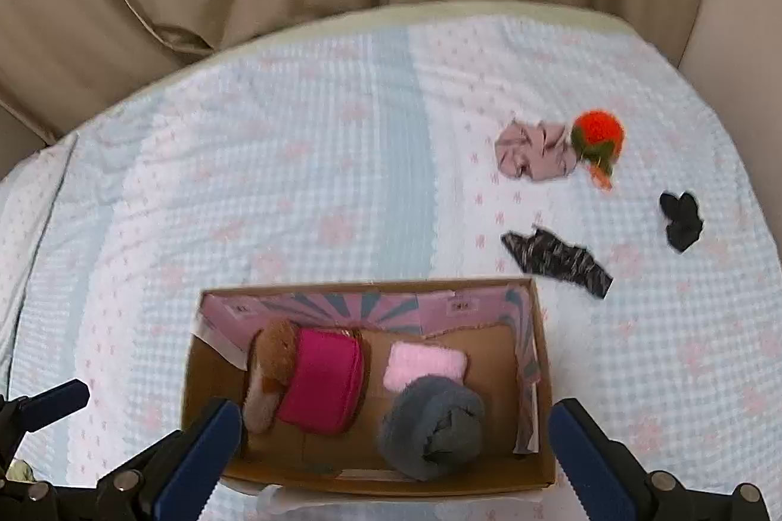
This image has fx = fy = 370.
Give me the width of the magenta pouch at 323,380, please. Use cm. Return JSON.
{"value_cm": 7.1}
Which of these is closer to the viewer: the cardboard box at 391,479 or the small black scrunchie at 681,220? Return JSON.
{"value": "cardboard box"}
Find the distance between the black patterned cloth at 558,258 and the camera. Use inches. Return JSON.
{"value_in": 14.1}
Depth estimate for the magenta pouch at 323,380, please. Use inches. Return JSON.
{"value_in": 13.4}
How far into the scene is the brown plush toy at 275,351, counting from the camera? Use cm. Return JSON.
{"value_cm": 34.9}
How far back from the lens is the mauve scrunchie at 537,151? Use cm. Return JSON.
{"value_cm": 39.9}
